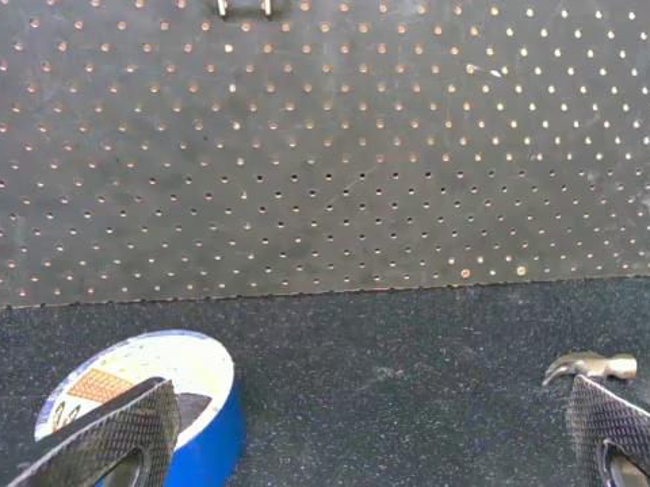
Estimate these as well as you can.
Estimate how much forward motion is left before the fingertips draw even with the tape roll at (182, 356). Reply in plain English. The forward distance from the fingertips along the tool axis to the tape roll at (182, 356) is 130 millimeters.
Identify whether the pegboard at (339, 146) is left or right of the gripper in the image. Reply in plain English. For alignment with the pegboard at (339, 146), the direction of travel is left.
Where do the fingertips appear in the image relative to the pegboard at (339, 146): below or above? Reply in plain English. The fingertips appear below the pegboard at (339, 146) in the image.
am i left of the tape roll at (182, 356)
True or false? False
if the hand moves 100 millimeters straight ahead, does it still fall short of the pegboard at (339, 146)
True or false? True
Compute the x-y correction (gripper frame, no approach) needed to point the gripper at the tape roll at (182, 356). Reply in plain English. The sideways and vertical offset from the gripper's axis to the tape roll at (182, 356) is 119 millimeters left and 112 millimeters down.
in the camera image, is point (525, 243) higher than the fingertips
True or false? True.
